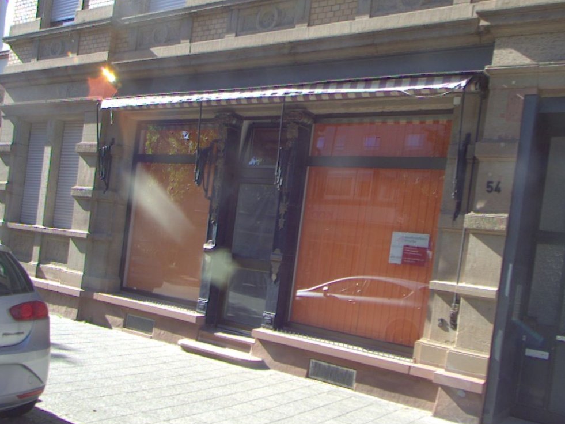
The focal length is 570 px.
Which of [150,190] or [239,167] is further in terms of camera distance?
[150,190]

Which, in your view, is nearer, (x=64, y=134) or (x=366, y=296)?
(x=366, y=296)

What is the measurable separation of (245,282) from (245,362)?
61.2 inches

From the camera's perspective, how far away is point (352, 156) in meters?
8.11

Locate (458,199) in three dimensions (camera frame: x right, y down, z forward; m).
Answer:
(2.01, -0.13, 6.52)

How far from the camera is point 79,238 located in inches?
407

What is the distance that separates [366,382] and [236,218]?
3438mm

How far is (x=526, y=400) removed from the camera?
6.54 meters

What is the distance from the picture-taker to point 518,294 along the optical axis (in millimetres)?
6290

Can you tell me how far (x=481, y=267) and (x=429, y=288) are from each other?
3.38 feet

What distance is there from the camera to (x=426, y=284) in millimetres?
7219

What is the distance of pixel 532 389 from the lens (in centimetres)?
656

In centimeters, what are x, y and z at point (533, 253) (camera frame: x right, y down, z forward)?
(299, 48, 674)

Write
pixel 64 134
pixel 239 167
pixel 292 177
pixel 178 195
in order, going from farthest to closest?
pixel 64 134 > pixel 178 195 > pixel 239 167 > pixel 292 177

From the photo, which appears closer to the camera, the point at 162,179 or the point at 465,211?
the point at 465,211

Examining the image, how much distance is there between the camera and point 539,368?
6.53 m

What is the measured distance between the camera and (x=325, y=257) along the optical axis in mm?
8122

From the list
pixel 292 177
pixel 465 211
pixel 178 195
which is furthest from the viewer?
pixel 178 195

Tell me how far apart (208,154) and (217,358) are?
9.84 ft

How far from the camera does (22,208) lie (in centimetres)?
1200

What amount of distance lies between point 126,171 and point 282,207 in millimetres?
3587

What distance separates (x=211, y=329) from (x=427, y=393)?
11.9 feet

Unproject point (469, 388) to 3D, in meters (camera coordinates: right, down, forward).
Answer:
(2.03, 1.84, 5.99)
